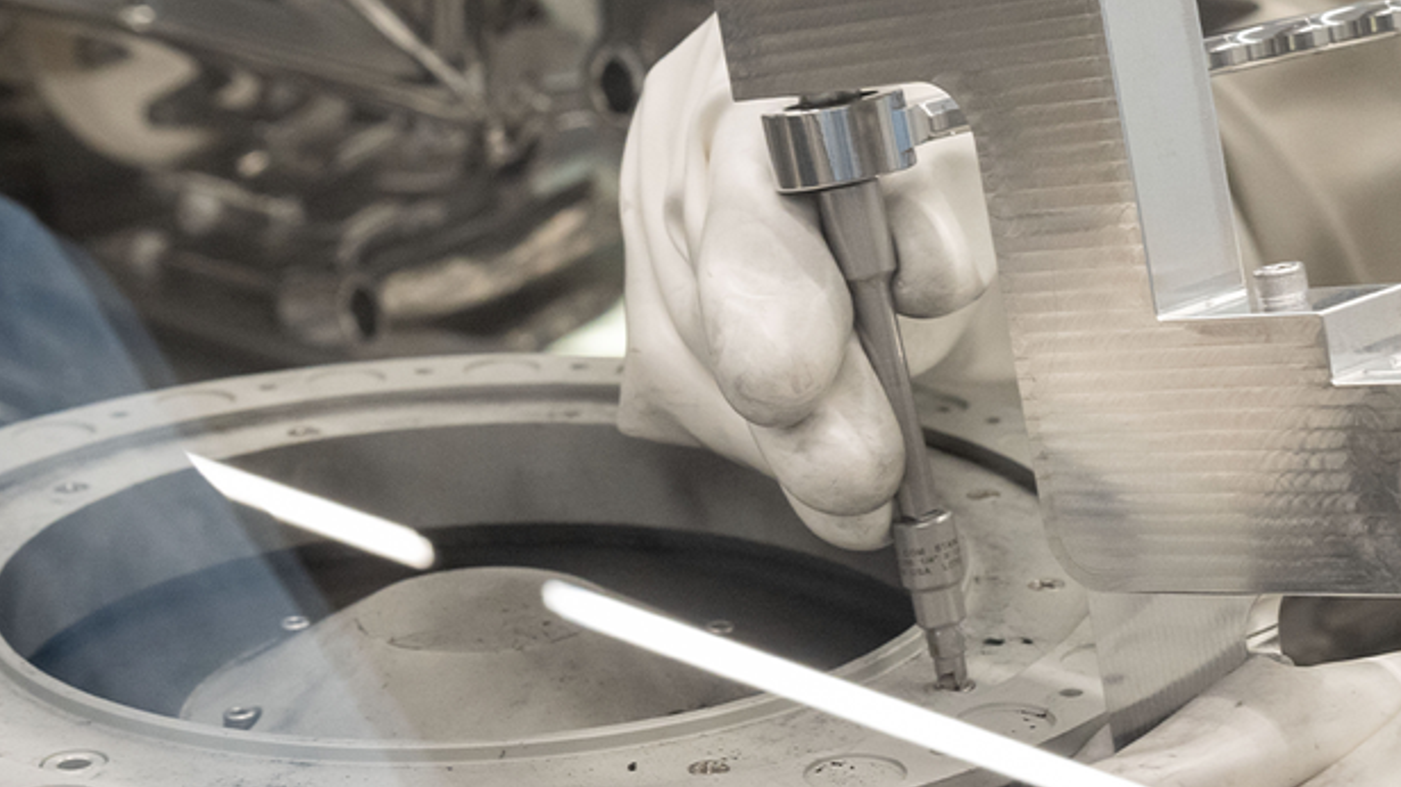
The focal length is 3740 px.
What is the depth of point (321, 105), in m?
1.334
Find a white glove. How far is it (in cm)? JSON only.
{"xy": [776, 296], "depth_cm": 78.4}
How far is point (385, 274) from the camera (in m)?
1.271
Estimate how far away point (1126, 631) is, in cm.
74.7
